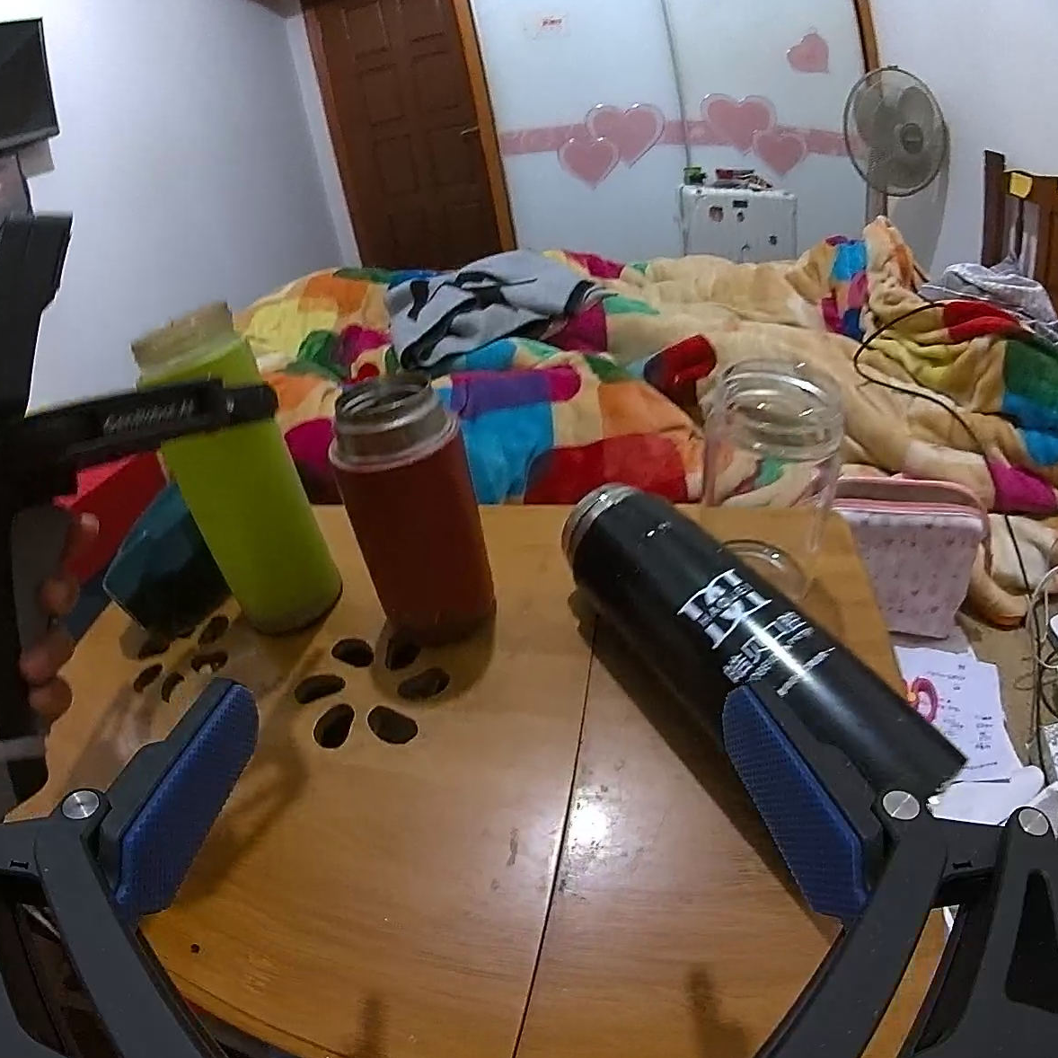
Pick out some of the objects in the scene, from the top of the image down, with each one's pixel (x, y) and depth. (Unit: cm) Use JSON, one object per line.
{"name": "gray garment", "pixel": [438, 318], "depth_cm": 77.5}
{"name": "clear glass jar", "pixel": [773, 429], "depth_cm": 21.2}
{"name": "red bottle", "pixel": [399, 462], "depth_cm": 21.8}
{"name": "green bottle", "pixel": [242, 487], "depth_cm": 25.4}
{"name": "pink pouch", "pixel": [919, 542], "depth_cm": 36.2}
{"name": "black bottle", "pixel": [694, 582], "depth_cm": 20.5}

